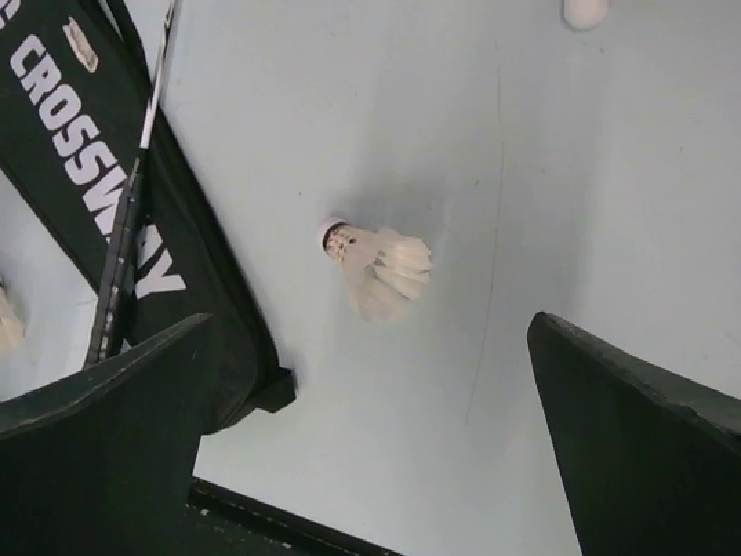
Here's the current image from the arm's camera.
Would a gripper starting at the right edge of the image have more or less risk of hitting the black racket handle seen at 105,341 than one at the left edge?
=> less
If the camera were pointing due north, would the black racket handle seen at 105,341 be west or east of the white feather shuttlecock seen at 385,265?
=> west
